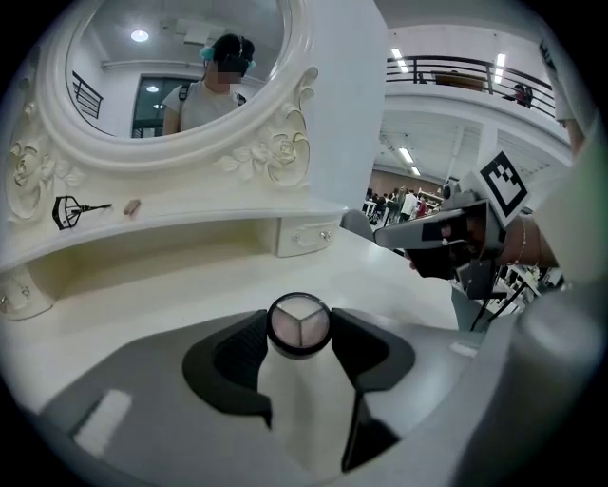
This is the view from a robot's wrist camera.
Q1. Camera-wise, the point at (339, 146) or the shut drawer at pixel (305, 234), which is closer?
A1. shut drawer at pixel (305, 234)

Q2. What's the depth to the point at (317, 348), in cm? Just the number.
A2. 8.0

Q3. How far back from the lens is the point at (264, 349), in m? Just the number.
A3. 0.081

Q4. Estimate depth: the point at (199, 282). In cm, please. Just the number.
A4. 16.5

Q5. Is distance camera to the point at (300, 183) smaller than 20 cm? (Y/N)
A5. N

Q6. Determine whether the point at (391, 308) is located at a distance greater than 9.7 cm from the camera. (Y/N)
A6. Y

